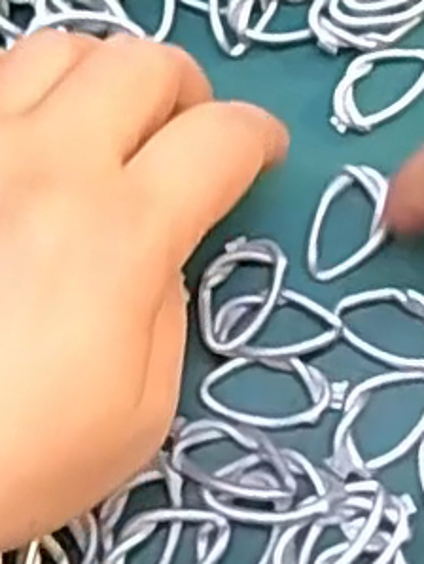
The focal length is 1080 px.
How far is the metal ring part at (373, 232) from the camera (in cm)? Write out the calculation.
Edge pixels: (348, 164), (341, 277)
Real size ≈ 2.9 cm
Size in pixels = √((348 − 341)² + (277 − 164)²) = 113 px
Depth = focal length × real size ÷ size in pixels = 1080 × 2.9 ÷ 113 = 27.7 cm
